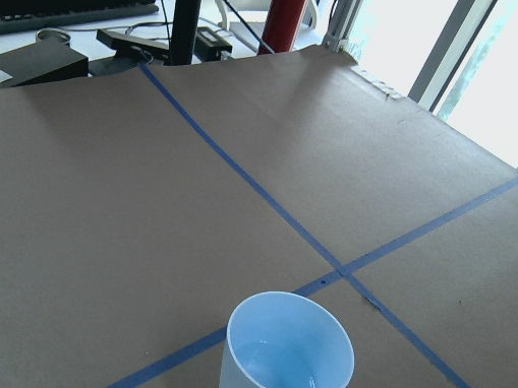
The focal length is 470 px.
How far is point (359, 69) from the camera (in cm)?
81.6
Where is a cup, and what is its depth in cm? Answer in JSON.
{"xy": [287, 364], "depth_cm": 33.7}
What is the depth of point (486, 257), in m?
0.518
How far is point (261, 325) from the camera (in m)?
0.324
